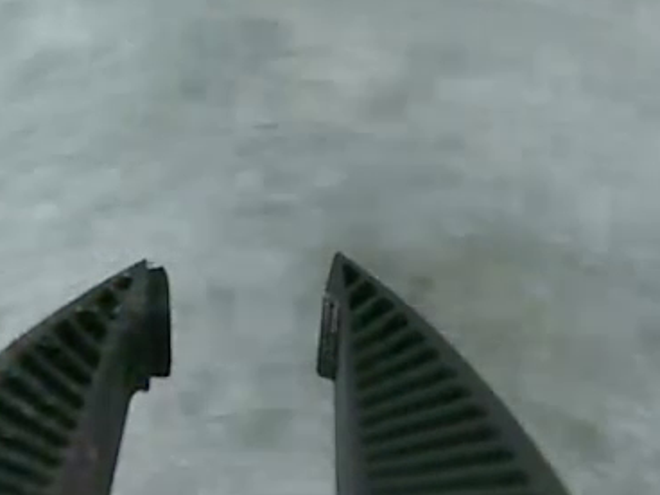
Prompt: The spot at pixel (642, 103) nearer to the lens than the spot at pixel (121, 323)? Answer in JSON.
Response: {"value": false}

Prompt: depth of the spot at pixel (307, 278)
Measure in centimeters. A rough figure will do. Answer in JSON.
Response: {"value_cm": 16}

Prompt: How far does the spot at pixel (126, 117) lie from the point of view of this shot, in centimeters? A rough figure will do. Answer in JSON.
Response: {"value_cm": 15}

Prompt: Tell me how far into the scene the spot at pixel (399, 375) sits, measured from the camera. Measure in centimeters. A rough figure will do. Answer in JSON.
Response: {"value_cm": 11}

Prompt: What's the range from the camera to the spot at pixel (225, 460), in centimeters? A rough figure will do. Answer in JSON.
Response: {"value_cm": 16}

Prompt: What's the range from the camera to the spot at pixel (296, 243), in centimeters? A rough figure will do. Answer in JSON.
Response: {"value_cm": 16}

